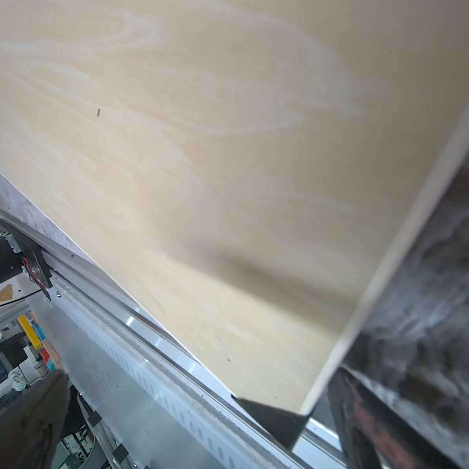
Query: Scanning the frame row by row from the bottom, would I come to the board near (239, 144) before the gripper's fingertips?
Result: No.
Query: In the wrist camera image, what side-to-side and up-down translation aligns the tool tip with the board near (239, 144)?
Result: The offset is 1.2 centimeters to the right and 7.4 centimeters up.
